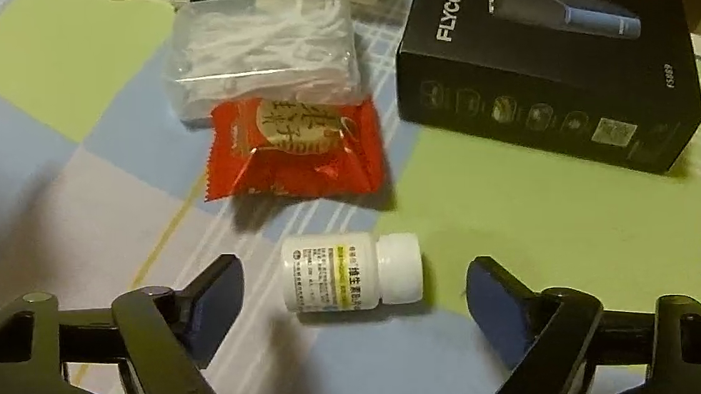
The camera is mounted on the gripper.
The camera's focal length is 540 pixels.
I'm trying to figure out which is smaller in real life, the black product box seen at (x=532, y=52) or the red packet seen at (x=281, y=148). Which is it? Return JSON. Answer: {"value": "red packet"}
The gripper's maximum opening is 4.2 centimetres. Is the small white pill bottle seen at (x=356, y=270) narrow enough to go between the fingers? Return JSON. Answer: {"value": true}
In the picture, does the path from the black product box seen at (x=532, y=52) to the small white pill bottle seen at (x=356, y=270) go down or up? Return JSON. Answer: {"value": "down"}
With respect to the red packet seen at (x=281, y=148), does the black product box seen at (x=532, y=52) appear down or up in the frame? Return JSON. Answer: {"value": "up"}
